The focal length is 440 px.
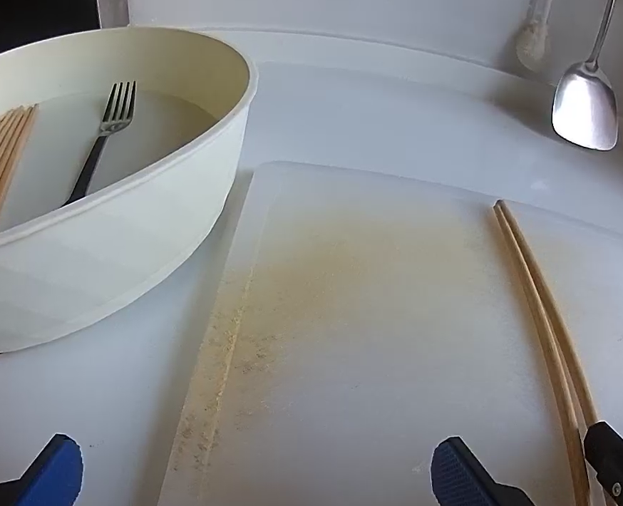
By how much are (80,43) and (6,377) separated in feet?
0.919

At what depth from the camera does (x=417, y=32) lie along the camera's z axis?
0.447m

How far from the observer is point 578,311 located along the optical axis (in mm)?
215

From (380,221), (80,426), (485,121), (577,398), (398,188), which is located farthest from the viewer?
(485,121)

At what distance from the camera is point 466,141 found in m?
0.367

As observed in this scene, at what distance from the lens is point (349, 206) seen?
0.832 feet

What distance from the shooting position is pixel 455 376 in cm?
17.4

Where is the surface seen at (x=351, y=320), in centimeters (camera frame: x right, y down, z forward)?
(1.8, 2.9, 19.0)

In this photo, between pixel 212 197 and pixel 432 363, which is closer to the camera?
pixel 432 363

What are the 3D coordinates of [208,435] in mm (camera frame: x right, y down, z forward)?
(-36, 65, 143)

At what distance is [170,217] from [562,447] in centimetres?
19.1

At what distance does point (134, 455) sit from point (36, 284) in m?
0.073

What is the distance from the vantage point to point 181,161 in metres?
0.153

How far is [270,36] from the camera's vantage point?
17.60 inches

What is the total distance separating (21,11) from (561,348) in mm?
537

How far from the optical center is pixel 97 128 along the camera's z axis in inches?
10.84

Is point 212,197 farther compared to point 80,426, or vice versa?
point 212,197

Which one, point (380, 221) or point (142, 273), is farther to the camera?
point (380, 221)

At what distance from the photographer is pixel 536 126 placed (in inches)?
17.48

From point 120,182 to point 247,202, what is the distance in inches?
4.44

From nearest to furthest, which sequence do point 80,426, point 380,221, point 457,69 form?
point 80,426
point 380,221
point 457,69

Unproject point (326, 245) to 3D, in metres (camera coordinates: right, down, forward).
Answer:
(0.008, -0.004, 0.225)

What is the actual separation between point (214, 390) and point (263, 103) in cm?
28.3
